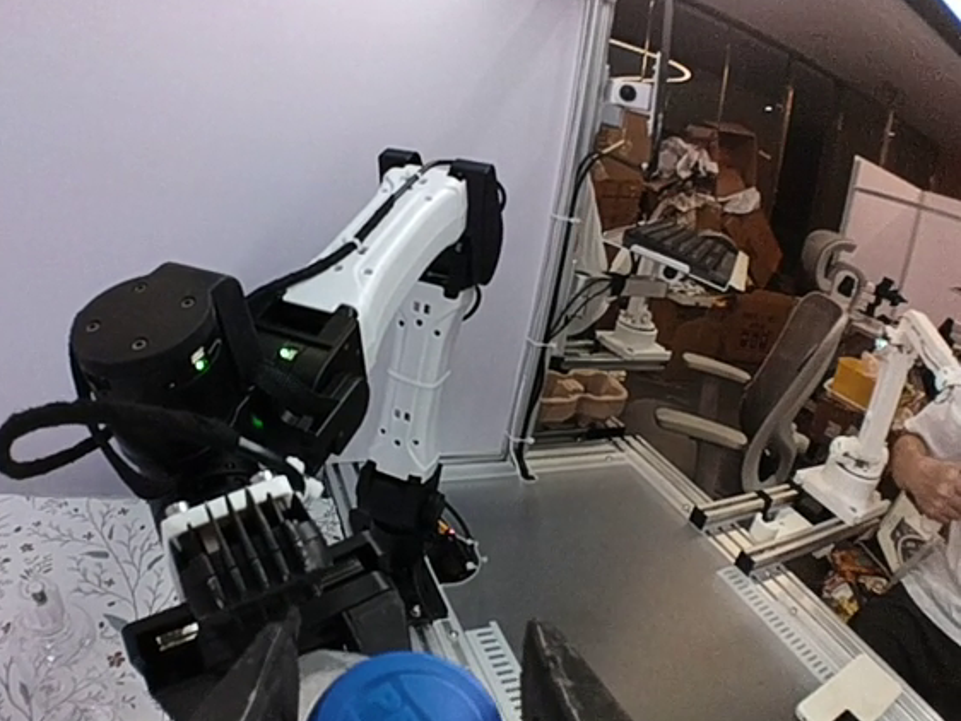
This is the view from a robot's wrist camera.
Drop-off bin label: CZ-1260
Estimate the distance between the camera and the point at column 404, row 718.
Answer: Depth: 2.8 in.
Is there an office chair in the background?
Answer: Yes, there's a mesh-backed office chair on the right side.
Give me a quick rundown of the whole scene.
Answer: A white and black robot arm stands in front of a pale backdrop, with a round blue object between dark gripper fingers at the bottom. A bare grey metal surface framed by aluminium rails sits to the right. Behind it are another white arm, an office chair, a partly visible person and a pile of cardboard boxes.
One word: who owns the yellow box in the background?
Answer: Unknown
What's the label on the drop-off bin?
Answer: It's CZ-1260.
